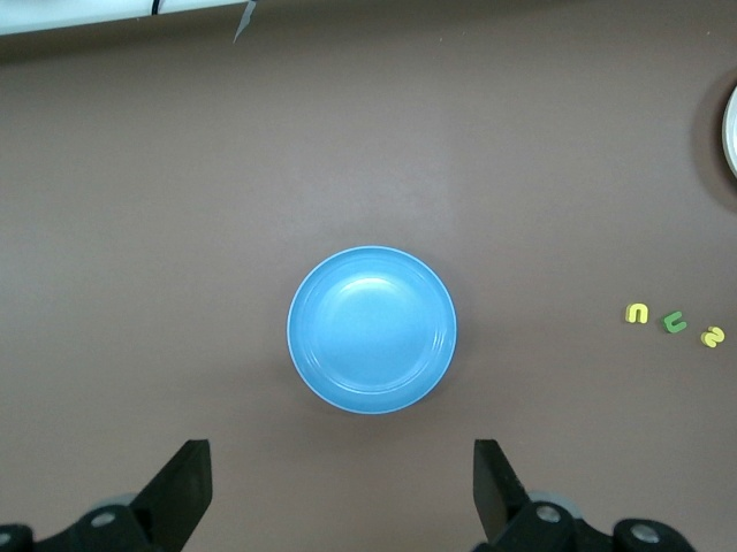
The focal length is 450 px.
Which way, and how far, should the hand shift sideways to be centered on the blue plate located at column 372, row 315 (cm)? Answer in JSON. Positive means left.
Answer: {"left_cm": -1.0}
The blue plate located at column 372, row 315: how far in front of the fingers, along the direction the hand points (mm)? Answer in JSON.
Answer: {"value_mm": 375}
